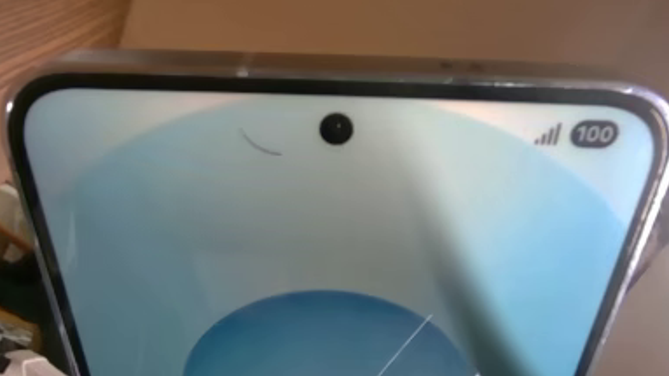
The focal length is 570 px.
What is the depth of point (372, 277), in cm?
7.2
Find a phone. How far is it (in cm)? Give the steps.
Location: (339, 229)
Opposite edges: (55, 306), (615, 306)
Apparent span = 615 - 55 = 560 px
Physical span ≈ 7.4 cm
Depth = focal length × physical span / apparent span = 570 × 7.4 / 560 = 7.5 cm
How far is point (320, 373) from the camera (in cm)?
8.0
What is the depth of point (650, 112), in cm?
6.2
